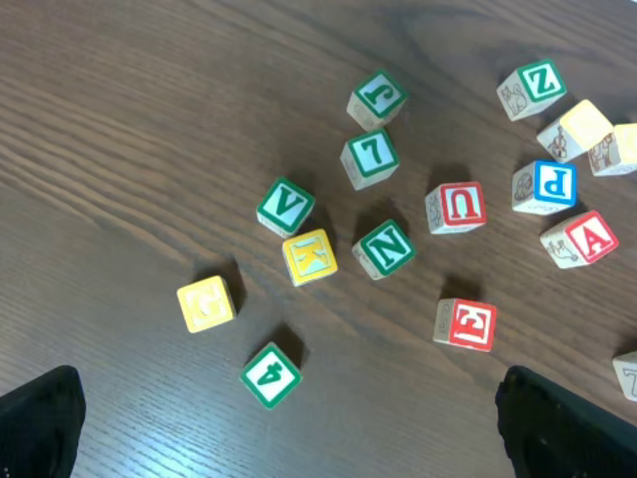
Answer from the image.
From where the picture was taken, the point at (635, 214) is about 350mm away.
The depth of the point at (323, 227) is 324mm.
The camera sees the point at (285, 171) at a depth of 328mm.
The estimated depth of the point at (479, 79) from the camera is 358mm.
